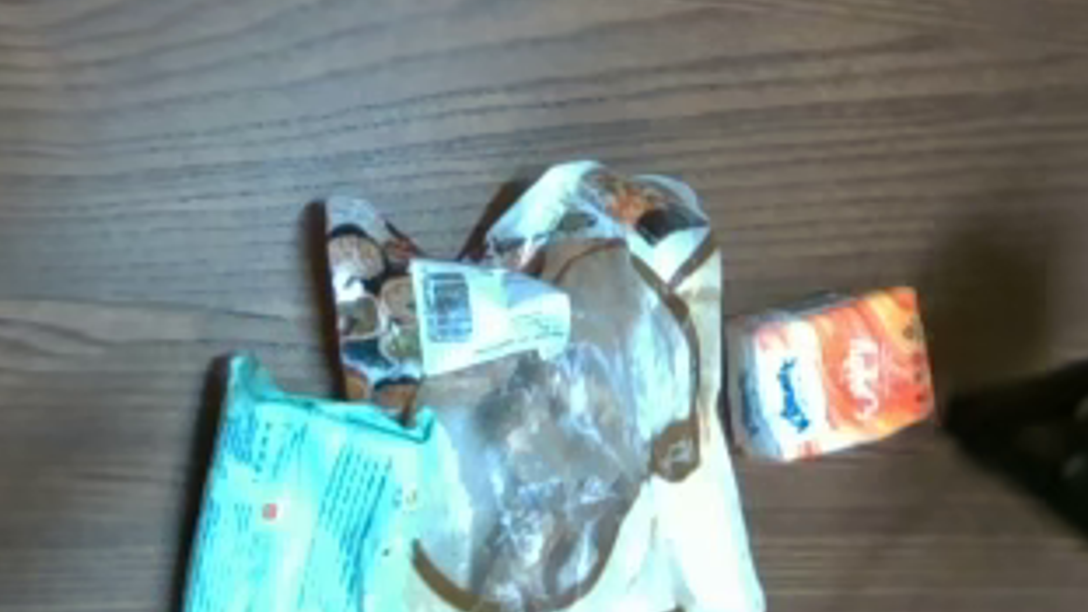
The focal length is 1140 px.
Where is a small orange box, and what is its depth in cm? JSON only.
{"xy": [830, 372], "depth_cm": 41.6}
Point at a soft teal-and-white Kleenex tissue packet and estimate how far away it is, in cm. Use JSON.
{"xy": [292, 610], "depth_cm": 36.3}
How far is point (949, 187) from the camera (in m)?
0.464
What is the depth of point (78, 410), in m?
0.368
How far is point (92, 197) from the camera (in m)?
0.370
